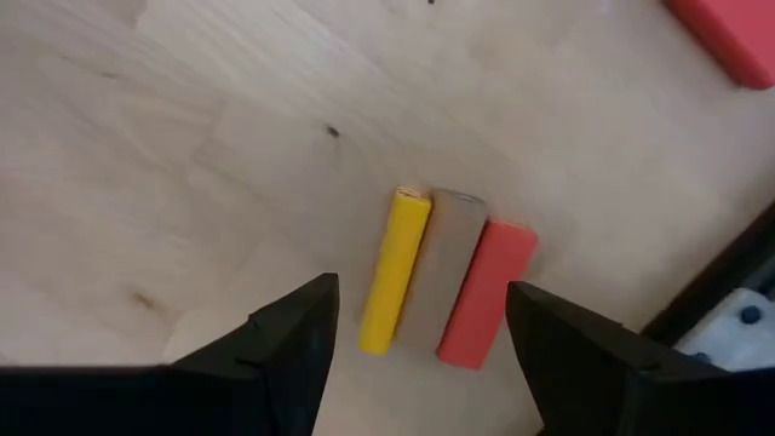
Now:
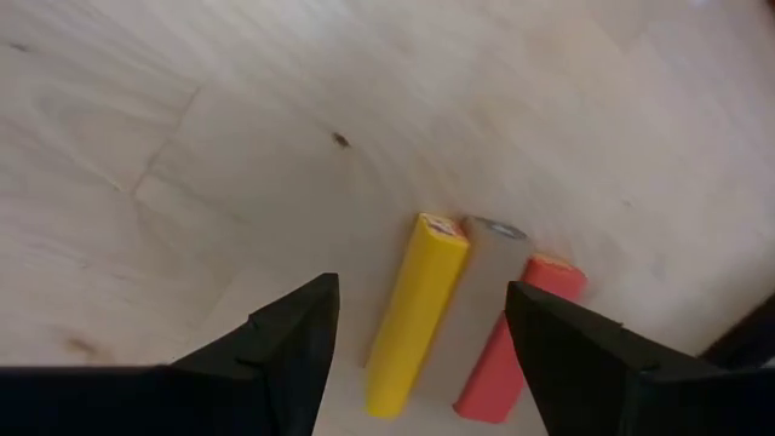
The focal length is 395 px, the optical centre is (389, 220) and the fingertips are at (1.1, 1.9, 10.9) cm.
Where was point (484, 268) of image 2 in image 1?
[449, 227]
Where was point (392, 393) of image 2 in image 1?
[378, 333]
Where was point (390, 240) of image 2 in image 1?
[376, 210]
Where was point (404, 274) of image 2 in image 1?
[386, 235]
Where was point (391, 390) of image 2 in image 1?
[377, 330]
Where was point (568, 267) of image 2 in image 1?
[521, 225]
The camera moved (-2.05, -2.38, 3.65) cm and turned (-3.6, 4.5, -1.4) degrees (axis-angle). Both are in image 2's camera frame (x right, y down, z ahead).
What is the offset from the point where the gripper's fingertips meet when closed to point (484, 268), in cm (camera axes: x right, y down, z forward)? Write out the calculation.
Match in image 1: (449, 227)
Lens distortion: small
Corrected for the turn = (449, 227) rotated by (3.6, -4.5, 1.4) degrees = (418, 203)
Disparity in x = 418 - 484 = -66 px
Pixels from centre = 418 - 389 = 29 px
Depth = (focal length × move right - pixels from centre × move ahead) / disparity = (395 × (-2.05) - 29 × 3.65) / (-66) = (-809.75 - 105.85) / (-66) = -915.6 / (-66) = 13.9 cm
Right of the camera = (x - centre x) × depth / focal length = (484 - 389) × 13.9 / 395 = 3.3 cm
Down from the camera = (y - centre y) × depth / focal length = (268 - 220) × 13.9 / 395 = 1.7 cm
Offset = (right, down, depth) - fingertips = (3.3, 1.7, 13.9) - (1.1, 1.9, 10.9) = (2.2, -0.2, 3.0) cm
Is that point where the fingertips would close? no
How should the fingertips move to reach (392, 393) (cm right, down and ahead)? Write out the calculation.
Match in image 1: (378, 333)
Lens distortion: small
Corrected for the turn = (378, 333) rotated by (3.6, -4.5, 1.4) degrees = (345, 306)
Disparity in y = 306 - 393 = -87 px
Pixels from centre = 306 - 220 = 86 px
Depth = (focal length × move down - pixels from centre × move ahead) / disparity = (395 × (-2.38) - 86 × 3.65) / (-87) = (-940.1 - 313.9) / (-87) = -1254 / (-87) = 14.4 cm
Right of the camera = (x - centre x) × depth / focal length = (392 - 389) × 14.4 / 395 = 0.1 cm
Down from the camera = (y - centre y) × depth / focal length = (393 - 220) × 14.4 / 395 = 6.3 cm
Offset = (right, down, depth) - fingertips = (0.1, 6.3, 14.4) - (1.1, 1.9, 10.9) = (-1.0, 4.4, 3.5) cm
Is that point where the fingertips would close? no
